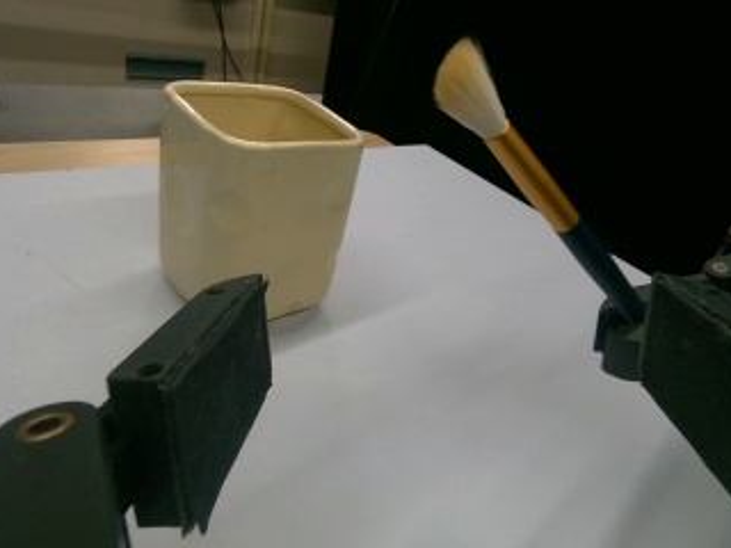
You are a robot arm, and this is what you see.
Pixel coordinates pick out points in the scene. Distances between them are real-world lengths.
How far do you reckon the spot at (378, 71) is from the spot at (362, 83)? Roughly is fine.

6 centimeters

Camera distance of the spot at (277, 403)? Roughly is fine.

Roughly 24 centimeters.

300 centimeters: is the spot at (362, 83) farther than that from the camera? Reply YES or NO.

NO

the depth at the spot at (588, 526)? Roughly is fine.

22 centimeters.

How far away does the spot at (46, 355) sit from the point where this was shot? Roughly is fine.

The depth is 24 centimeters.

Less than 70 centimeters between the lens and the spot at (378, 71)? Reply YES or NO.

NO

